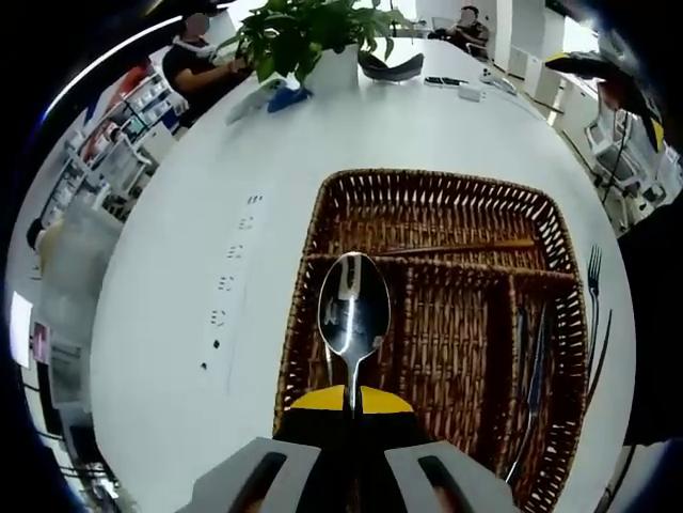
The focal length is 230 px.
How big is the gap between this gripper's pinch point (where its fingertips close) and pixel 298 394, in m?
0.076

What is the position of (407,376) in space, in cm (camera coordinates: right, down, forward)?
(4.3, 8.1, 17.1)

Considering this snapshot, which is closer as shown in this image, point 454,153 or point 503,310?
point 503,310

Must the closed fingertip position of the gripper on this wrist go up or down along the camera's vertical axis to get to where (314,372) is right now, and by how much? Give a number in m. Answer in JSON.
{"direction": "down", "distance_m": 0.031}

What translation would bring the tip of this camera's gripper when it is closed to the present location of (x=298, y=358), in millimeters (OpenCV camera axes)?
(-41, 12, 41)

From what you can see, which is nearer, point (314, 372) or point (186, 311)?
point (314, 372)

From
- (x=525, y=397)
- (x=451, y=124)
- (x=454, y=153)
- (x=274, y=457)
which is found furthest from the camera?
(x=451, y=124)

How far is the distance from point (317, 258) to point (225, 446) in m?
0.234

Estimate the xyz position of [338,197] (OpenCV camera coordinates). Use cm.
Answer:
(-1.7, -8.5, 22.5)

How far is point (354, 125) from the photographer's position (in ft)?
1.064

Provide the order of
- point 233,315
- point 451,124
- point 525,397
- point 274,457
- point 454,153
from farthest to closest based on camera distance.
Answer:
point 451,124
point 454,153
point 233,315
point 525,397
point 274,457

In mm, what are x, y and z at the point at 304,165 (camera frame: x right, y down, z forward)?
(-74, -168, 299)

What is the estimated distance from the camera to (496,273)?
15.1cm

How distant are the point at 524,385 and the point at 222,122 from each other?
2.854 feet

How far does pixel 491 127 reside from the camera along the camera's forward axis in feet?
0.944

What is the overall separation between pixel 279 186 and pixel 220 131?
40.9cm

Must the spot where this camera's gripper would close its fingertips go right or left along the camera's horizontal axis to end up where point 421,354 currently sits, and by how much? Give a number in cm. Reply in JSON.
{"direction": "right", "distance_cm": 5.8}

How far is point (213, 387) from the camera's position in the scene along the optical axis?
197 millimetres

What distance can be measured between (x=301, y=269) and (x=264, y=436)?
0.171m

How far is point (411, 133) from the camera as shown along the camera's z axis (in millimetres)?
297

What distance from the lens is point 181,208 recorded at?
331mm

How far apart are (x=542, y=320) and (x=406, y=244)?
6.33 inches

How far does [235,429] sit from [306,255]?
0.200m

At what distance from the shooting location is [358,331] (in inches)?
4.75

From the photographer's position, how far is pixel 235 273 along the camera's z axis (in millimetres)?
246

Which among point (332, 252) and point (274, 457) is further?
point (332, 252)

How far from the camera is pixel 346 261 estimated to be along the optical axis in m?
0.134
